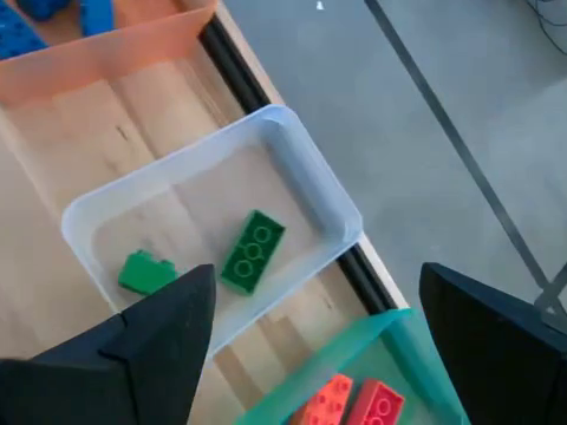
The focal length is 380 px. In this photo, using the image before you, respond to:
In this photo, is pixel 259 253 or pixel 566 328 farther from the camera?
pixel 259 253

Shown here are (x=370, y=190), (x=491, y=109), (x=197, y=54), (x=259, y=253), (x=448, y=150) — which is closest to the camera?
(x=259, y=253)

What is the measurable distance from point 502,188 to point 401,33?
86.1 centimetres

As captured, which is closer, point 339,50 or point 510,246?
point 339,50

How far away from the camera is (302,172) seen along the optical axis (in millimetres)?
338

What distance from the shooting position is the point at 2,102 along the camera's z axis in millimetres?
285

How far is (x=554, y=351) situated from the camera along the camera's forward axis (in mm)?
59

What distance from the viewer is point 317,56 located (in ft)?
4.975

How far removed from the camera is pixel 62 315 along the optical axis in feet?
0.885

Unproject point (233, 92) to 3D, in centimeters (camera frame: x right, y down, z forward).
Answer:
(-4.8, -11.4, 36.3)

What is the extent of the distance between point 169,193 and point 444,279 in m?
0.265

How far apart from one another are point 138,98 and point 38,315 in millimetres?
187

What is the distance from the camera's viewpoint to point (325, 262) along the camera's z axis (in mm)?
287

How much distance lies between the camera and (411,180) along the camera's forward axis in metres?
1.566

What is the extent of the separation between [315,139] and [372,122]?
29.3 centimetres

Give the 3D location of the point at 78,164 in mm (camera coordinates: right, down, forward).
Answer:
(-160, -37, 297)

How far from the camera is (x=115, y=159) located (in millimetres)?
308
